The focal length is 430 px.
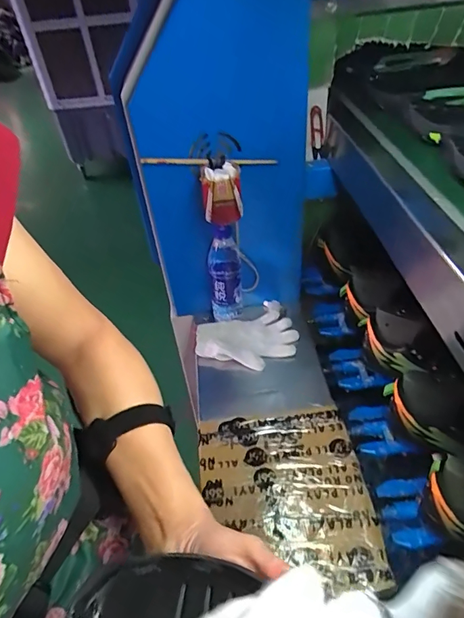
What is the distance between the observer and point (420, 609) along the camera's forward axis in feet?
0.598

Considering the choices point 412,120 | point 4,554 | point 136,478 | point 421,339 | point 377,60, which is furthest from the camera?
point 377,60

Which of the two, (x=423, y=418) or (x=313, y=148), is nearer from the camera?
(x=423, y=418)

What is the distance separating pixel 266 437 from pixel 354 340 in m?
0.328

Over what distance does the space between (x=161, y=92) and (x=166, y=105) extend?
2.7 centimetres

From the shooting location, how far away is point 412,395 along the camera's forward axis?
0.656 m

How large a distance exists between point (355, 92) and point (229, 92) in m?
0.229

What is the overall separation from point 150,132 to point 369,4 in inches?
19.87

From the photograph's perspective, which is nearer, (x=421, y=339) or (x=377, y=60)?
(x=421, y=339)

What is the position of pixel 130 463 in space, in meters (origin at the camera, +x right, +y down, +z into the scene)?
(-0.084, 0.128, 0.354)

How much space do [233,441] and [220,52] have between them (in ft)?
2.197

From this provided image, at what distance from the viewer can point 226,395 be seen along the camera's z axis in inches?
37.05

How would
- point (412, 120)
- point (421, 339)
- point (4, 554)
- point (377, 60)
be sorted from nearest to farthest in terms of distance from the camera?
1. point (4, 554)
2. point (412, 120)
3. point (421, 339)
4. point (377, 60)

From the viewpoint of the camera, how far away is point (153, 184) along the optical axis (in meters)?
0.758

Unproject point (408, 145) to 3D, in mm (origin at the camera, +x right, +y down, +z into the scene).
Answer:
(252, -234, 611)

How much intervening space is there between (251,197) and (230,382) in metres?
0.400

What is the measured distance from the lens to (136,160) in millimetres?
727

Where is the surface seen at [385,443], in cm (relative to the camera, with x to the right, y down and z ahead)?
(25.4, 22.2, 70.7)

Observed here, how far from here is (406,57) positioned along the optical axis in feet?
2.770

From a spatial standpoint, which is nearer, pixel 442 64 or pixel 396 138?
pixel 396 138

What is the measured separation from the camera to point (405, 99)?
0.669 meters

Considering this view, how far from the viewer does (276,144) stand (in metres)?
0.794

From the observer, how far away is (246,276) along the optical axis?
882mm
